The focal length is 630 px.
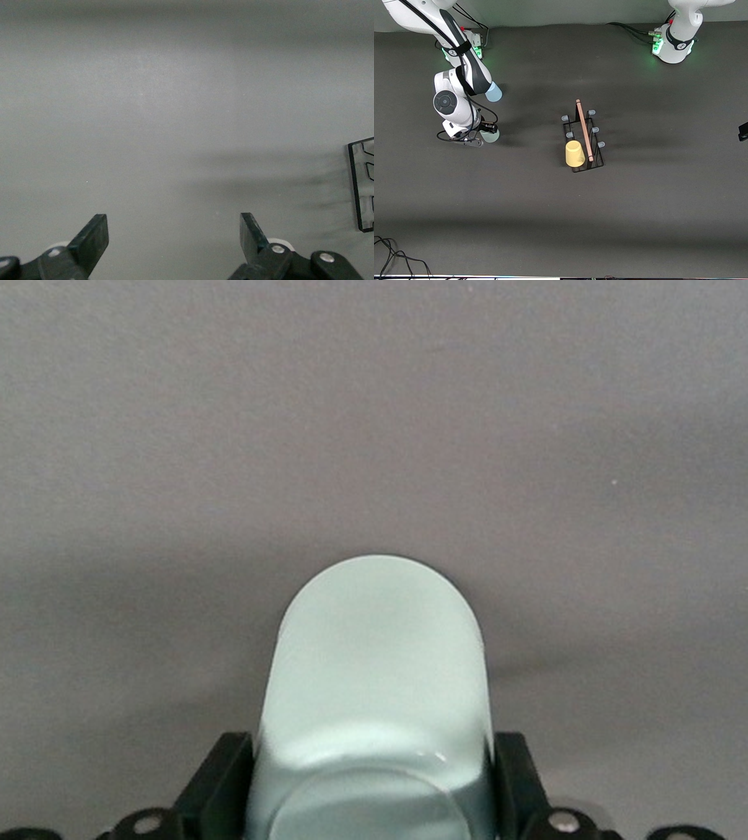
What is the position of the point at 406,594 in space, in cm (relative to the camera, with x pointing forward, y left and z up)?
(17.4, -0.9, -1.0)

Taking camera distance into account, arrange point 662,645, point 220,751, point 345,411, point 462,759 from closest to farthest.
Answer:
1. point 462,759
2. point 220,751
3. point 345,411
4. point 662,645

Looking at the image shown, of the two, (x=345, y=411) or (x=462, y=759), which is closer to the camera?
(x=462, y=759)

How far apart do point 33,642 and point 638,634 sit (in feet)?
0.667

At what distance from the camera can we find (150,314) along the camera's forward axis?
18.1 centimetres

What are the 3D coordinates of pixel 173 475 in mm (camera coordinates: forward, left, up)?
(196, 61, 26)

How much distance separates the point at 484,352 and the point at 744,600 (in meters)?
0.122

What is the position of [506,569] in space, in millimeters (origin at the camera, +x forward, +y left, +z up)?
(205, -43, -3)

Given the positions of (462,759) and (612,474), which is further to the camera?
(612,474)

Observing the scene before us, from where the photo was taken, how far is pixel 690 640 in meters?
0.213

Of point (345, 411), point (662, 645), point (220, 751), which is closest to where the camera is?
point (220, 751)

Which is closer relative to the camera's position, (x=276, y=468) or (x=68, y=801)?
(x=276, y=468)

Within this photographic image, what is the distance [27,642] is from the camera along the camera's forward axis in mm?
214

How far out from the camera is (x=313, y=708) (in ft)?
0.440

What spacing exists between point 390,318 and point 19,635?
0.517 feet

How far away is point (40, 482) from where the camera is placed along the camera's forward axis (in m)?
0.197

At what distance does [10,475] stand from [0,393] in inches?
0.98

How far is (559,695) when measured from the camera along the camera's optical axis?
21.9cm

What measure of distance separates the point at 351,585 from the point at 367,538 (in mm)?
23

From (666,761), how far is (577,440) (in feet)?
0.411

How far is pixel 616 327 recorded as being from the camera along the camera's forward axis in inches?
7.14

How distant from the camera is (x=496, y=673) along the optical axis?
0.217m

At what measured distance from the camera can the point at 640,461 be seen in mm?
194
